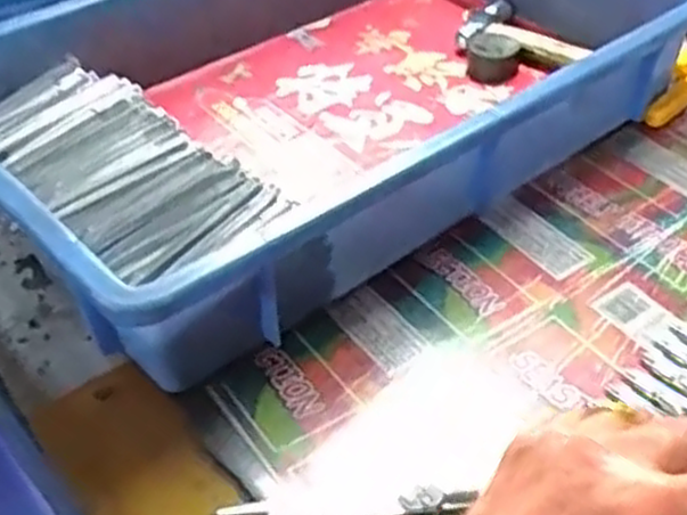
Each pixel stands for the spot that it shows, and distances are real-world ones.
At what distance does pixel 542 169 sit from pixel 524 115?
0.076 metres

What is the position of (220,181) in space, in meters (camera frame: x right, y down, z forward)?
(-0.060, -0.038, 0.439)

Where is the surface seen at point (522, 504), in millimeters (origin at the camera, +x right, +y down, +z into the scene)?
(55, 76, 258)

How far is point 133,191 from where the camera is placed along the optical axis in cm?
46.5

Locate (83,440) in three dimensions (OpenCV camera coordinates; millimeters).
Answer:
(-123, 88, 421)

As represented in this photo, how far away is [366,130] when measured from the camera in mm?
574

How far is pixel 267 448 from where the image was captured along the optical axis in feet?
1.286

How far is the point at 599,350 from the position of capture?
1.391ft

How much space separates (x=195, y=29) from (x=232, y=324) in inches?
13.05

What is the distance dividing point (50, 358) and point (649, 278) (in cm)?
31.9

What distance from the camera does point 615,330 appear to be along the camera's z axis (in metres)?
0.433

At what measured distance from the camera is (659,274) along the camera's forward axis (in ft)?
1.509

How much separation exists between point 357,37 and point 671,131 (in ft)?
0.809

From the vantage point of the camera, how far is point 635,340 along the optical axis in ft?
1.397

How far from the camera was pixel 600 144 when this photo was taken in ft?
1.831

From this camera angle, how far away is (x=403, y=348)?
43.4cm
